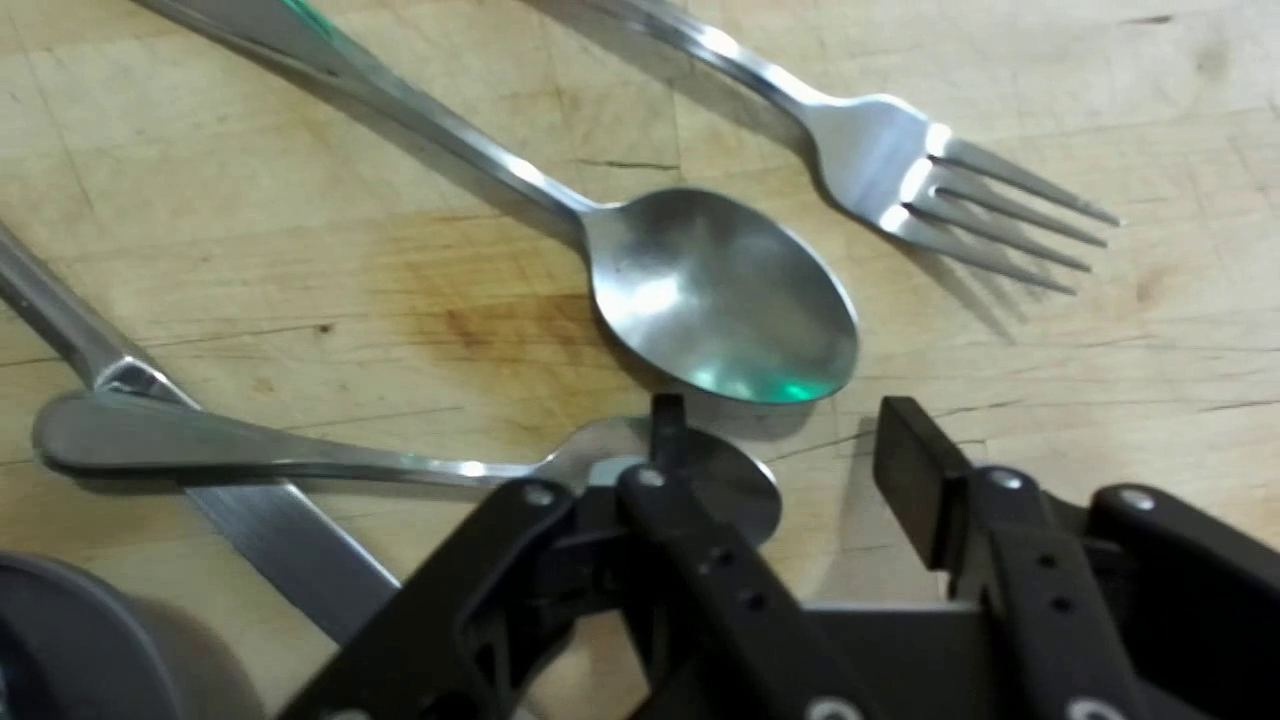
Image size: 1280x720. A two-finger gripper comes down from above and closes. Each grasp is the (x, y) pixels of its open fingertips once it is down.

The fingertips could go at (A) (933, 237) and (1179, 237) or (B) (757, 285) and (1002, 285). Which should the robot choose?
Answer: A

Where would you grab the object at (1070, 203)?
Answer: [[985, 219], [1137, 272]]

